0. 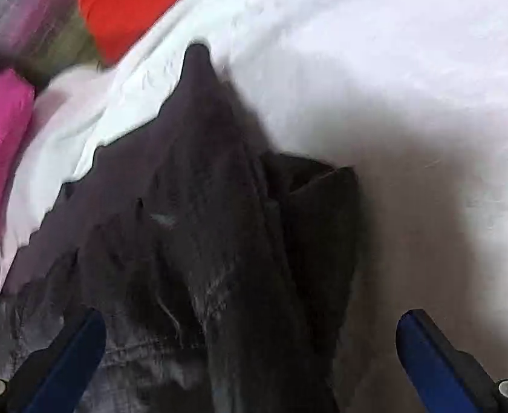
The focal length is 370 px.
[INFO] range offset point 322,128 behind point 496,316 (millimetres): 81
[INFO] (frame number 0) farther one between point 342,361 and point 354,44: point 354,44
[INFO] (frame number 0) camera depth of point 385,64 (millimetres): 177
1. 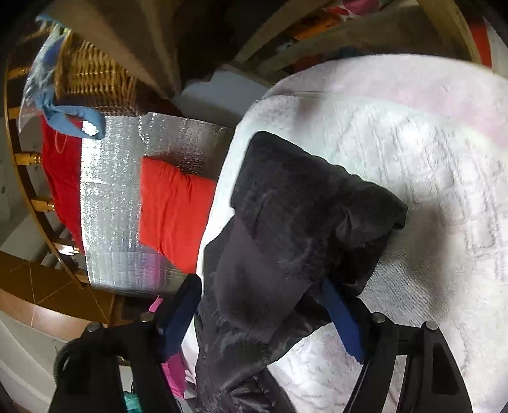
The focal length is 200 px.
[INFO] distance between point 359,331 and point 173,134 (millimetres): 822
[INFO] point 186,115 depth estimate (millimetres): 708
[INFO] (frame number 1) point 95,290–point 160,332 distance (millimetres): 1304
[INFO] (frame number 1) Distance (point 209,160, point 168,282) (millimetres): 716
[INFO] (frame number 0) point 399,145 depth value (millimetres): 160
